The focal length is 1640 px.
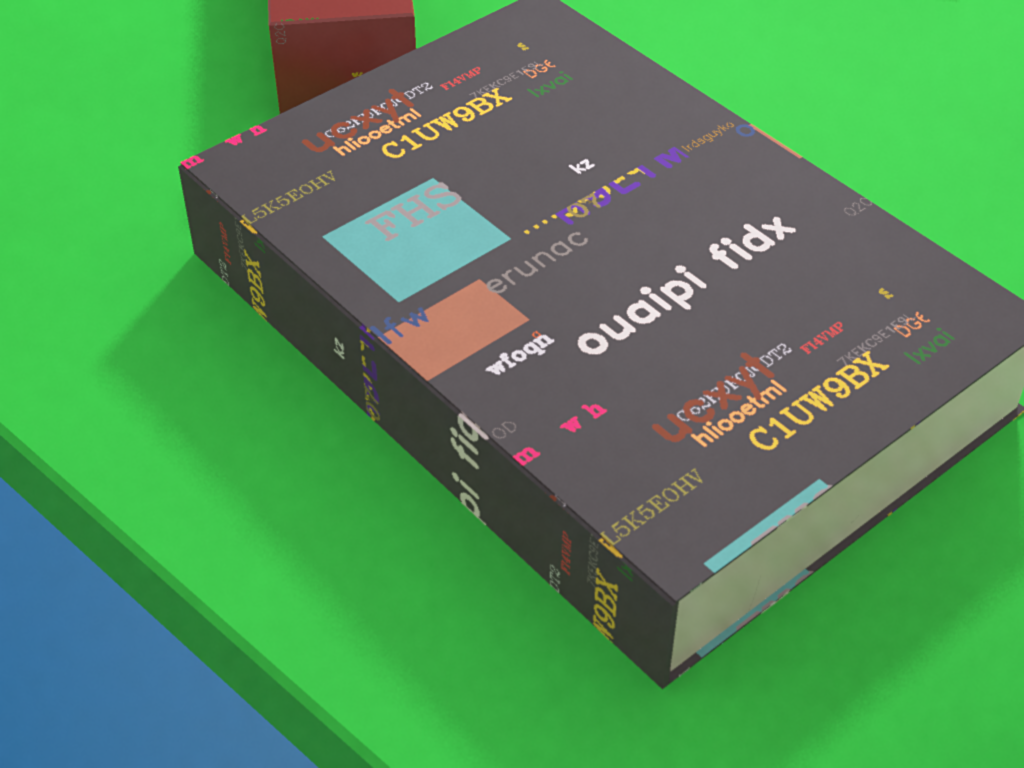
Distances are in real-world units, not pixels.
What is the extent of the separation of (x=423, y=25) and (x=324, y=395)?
18.0 centimetres

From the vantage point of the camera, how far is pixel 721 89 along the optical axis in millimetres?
553

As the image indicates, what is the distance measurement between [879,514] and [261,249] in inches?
7.12

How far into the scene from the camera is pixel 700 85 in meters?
0.56

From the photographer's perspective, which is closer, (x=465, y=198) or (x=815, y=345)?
(x=815, y=345)

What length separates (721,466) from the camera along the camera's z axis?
0.39m

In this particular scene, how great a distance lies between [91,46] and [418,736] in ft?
0.99

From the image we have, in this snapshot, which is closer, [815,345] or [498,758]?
[498,758]

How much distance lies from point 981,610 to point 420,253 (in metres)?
0.17

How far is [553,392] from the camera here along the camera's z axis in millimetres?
409

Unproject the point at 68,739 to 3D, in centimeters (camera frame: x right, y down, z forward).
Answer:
(-31.7, 25.4, 117.4)

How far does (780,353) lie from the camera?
0.42 metres

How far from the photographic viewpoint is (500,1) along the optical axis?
0.59 m

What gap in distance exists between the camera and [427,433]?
0.42 metres

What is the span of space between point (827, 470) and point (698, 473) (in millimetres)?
31

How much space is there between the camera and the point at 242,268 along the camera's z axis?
47.1cm

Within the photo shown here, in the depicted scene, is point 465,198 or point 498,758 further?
point 465,198

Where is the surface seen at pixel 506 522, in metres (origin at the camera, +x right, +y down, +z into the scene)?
(-0.001, 0.035, 0.413)

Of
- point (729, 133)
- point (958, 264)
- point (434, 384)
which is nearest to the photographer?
point (434, 384)

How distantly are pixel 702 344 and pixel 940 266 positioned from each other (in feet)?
0.24

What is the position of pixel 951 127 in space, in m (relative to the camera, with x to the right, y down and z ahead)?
(0.144, -0.084, 0.539)

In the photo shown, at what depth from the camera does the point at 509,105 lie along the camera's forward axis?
0.49 m

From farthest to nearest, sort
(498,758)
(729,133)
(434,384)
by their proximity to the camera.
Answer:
(729,133)
(434,384)
(498,758)
